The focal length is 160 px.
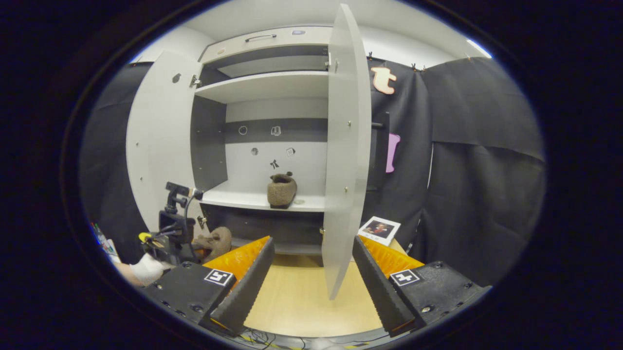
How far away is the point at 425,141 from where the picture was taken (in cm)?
84.9

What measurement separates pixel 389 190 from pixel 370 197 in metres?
0.150

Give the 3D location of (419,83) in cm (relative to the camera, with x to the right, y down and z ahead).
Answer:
(81.8, -82.0, 73.7)

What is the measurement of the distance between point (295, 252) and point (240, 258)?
1.457 feet

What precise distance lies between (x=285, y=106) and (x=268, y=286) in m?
0.844

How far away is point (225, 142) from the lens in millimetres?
659

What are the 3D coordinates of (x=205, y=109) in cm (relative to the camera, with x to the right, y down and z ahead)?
(-42.0, -31.0, 44.0)

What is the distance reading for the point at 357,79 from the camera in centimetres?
14.1

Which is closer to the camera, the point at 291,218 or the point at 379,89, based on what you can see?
the point at 291,218

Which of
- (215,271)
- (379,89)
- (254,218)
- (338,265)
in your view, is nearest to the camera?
(215,271)

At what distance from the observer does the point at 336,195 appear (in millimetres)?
292

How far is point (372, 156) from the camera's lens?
93.1cm

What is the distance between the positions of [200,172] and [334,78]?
1.846 ft

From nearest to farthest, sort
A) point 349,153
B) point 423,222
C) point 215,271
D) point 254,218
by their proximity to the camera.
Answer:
point 215,271 → point 349,153 → point 254,218 → point 423,222

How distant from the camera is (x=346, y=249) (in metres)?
0.211

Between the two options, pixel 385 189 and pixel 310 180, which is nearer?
pixel 310 180

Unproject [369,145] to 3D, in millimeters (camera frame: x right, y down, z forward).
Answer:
(65, -43, 165)

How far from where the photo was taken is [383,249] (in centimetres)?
10.8

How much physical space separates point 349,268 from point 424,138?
3.364 ft

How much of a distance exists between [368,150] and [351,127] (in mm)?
47

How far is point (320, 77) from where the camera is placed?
378mm

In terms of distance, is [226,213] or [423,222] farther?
[423,222]

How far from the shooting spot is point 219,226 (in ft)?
1.896
